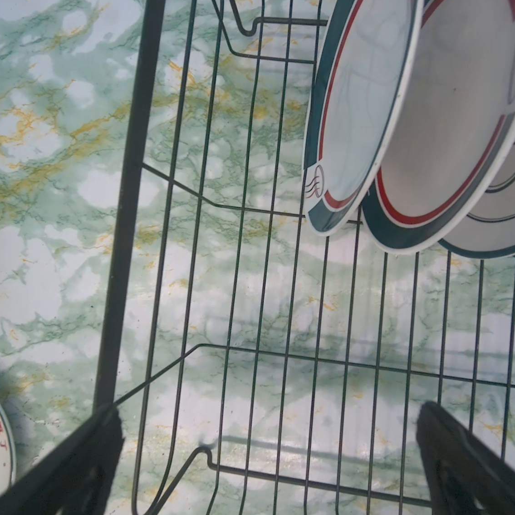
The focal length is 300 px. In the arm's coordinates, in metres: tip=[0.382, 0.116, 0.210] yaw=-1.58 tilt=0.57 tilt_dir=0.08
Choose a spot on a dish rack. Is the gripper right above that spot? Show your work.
Dish rack: at (281, 340)
Where the gripper would land: (274, 328)
Gap right in the image ≈ 0.007 m
Gap up in the image ≈ -0.011 m
Image right, in the arm's axes = (cos(yaw), sin(yaw)) = (cos(-1.58), sin(-1.58)) = (-0.009, -1.000)
Image up, in the arm's axes = (-sin(yaw), cos(yaw)) = (1.000, -0.009)
Move = gap right · image right + gap up · image up = 0.007 · (-0.009, -1.000) + (-0.011) · (1.000, -0.009) = (-0.011, -0.007) m
Target = tip + move = (0.382, 0.116) + (-0.011, -0.007) = (0.371, 0.109) m
Distance to move = √((-0.011)² + (-0.007)²) = 0.013 m
Lined up (within 0.02 m)? 0.013 < 0.02, so yes
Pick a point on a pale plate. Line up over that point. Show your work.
Pale plate: at (487, 23)
Where the gripper would land: (274, 328)
Gap right in the image ≈ 0.111 m
Gap up in the image ≈ 0.165 m
Image right, in the arm's axes = (cos(yaw), sin(yaw)) = (cos(-1.58), sin(-1.58)) = (-0.009, -1.000)
Image up, in the arm's axes = (-sin(yaw), cos(yaw)) = (1.000, -0.009)
Move = gap right · image right + gap up · image up = 0.111 · (-0.009, -1.000) + 0.165 · (1.000, -0.009) = (0.164, -0.112) m
Target = tip + move = (0.382, 0.116) + (0.164, -0.112) = (0.546, 0.004) m
Distance to move = √(0.164² + (-0.112)²) = 0.199 m
Already lined up (within 0.02 m)? 0.199 ≥ 0.02, so no
